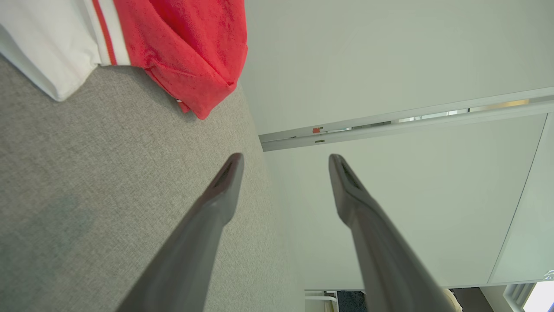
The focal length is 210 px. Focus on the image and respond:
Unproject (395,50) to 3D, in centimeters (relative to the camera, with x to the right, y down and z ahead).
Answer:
(34.9, -29.3, 61.2)

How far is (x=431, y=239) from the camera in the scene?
3.055 ft

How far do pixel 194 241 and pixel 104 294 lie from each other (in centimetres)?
13.0

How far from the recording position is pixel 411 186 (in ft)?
2.69

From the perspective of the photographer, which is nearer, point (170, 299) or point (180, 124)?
point (170, 299)

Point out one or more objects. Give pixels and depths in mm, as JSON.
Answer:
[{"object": "small red tag", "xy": [317, 130], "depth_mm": 764}, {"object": "wall rail", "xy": [389, 123], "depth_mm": 720}]

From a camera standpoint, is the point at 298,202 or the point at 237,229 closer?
the point at 237,229

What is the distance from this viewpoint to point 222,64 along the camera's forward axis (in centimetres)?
19.5

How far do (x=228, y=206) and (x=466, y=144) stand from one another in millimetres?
924

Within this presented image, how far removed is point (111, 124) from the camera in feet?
0.48

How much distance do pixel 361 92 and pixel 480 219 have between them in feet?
2.52

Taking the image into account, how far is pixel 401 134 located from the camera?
0.73m

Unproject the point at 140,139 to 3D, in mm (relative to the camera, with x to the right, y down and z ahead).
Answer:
(-110, -8, 168)

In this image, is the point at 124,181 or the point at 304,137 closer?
the point at 124,181

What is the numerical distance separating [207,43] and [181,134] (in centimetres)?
9.1

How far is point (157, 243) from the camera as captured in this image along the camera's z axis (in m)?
0.17

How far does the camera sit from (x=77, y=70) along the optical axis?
0.420 ft

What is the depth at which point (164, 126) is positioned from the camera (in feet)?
0.63
